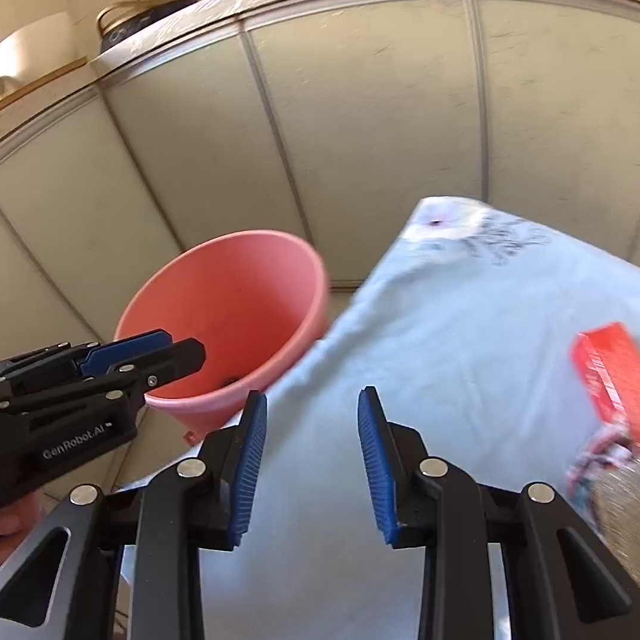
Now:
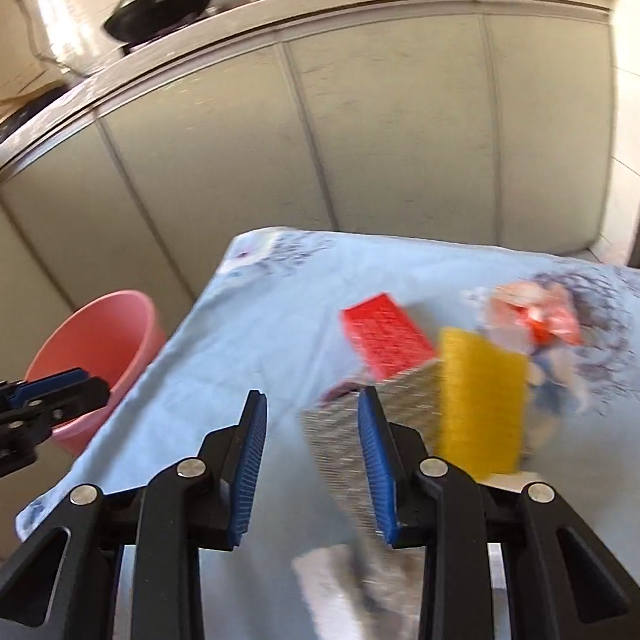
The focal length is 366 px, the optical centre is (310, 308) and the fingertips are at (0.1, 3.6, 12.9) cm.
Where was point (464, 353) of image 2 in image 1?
out of view
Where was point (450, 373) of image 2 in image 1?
out of view
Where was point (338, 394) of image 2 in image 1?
[607, 445]
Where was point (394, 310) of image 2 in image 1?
[630, 346]
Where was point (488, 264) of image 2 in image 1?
out of view
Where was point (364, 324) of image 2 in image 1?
[605, 356]
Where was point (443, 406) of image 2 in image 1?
out of view
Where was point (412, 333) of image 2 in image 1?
out of view
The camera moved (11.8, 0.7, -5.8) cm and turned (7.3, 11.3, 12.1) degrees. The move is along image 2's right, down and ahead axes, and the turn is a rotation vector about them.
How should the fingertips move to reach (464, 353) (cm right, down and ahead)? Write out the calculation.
Same point in image 1: out of view, so can't triangulate
Depth by eye ≈ 17.3 cm
Right of the camera ≈ 7.8 cm
Down from the camera ≈ 2.3 cm
Offset = (right, down, depth) − fingertips = (7.8, 2.3, 17.3) − (0.1, 3.6, 12.9) = (7.7, -1.3, 4.4) cm
If I closed now, would that point be between the fingertips? no
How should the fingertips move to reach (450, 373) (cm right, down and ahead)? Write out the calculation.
Same point in image 1: out of view, so can't triangulate
Depth by eye ≈ 16.9 cm
Right of the camera ≈ 6.9 cm
Down from the camera ≈ 3.2 cm
Offset = (right, down, depth) − fingertips = (6.9, 3.2, 16.9) − (0.1, 3.6, 12.9) = (6.8, -0.4, 4.0) cm
If I closed now, would that point be between the fingertips? no
